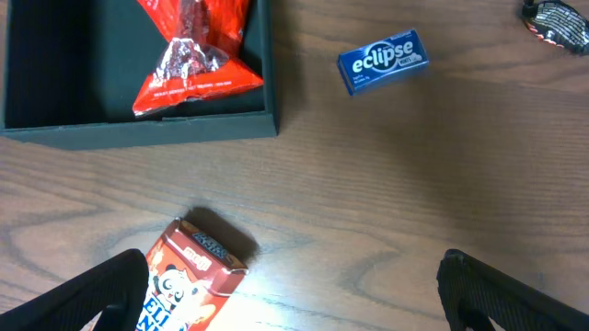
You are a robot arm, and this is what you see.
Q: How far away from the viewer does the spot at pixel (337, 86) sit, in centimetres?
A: Looks like 29.7 centimetres.
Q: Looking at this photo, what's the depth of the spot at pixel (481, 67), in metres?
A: Approximately 0.300 metres.
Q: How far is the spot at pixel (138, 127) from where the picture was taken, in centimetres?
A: Somewhere near 21.8 centimetres.
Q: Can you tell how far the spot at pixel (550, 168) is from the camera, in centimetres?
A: It's 28.7 centimetres away.
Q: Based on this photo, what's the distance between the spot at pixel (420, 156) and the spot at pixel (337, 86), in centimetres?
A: Around 10.6 centimetres, point to point.
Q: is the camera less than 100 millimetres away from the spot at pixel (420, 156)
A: No.
